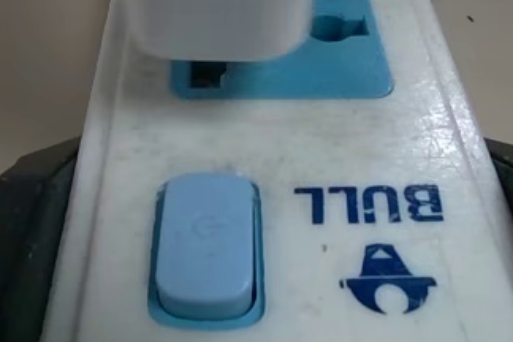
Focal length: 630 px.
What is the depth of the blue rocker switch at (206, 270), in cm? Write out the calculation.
True size ≈ 1.8 cm
Opposite edges: (206, 173), (206, 328)
Size in the image = 328 - 173 = 155 px
Depth = focal length · true size / size in the image = 630 · 1.8 / 155 = 7.3 cm
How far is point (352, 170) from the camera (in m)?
0.080
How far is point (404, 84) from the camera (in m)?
0.091
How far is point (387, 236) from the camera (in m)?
0.074
